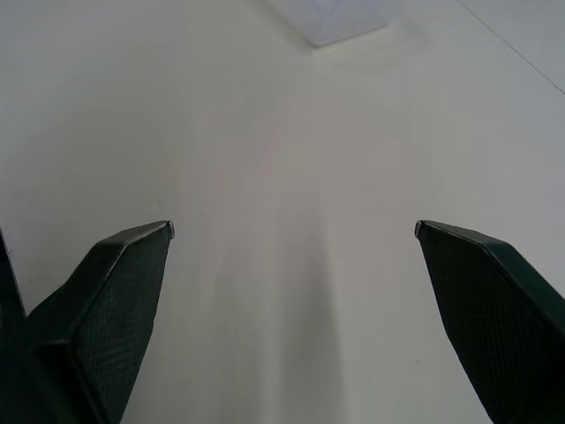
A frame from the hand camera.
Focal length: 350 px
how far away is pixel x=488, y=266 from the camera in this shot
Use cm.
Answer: 6.8 centimetres
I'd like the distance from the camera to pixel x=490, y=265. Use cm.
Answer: 6.7 centimetres
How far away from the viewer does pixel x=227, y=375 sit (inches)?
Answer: 4.7 inches
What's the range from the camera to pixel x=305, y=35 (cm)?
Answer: 24.3 centimetres
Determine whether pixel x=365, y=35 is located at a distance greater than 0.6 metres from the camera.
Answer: No
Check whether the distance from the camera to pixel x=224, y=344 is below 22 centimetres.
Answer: Yes
